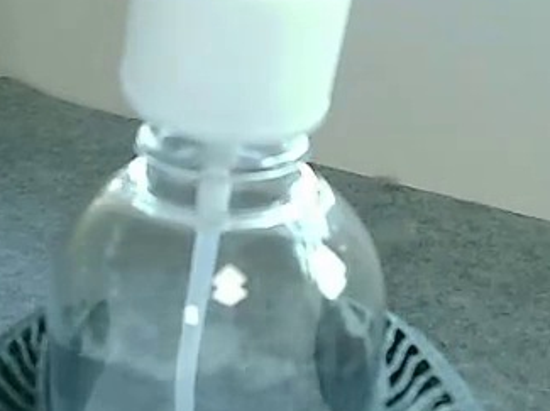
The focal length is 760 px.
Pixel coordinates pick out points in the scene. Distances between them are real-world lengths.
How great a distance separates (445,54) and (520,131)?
0.066m

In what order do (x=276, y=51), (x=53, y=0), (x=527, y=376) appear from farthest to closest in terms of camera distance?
1. (x=53, y=0)
2. (x=527, y=376)
3. (x=276, y=51)

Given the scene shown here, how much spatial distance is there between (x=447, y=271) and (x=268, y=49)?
0.376 m

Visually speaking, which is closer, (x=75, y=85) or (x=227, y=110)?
(x=227, y=110)

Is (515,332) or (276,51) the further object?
(515,332)

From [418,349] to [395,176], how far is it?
440 mm

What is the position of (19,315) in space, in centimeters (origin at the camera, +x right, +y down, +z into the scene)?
(-13.4, 5.8, 39.4)

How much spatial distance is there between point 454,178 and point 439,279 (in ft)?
0.369

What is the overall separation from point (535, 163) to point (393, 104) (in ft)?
0.323

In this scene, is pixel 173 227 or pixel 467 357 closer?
pixel 173 227

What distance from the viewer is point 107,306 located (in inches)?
3.69

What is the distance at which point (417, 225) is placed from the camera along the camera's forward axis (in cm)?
48.4

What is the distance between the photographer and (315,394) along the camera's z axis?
0.098 meters

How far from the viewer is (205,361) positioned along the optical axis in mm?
93

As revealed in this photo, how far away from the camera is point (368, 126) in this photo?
21.39 inches

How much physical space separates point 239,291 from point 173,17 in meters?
0.034

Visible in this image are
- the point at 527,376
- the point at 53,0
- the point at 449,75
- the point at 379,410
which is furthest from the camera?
the point at 53,0

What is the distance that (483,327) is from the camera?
38.9cm

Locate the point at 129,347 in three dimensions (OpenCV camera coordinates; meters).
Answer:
(-0.018, 0.018, 0.094)

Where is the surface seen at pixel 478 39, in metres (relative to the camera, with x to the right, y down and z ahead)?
(0.125, -0.103, 0.482)

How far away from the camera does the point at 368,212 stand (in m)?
0.501

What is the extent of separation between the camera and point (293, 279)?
92 millimetres

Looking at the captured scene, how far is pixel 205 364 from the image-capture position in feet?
0.305
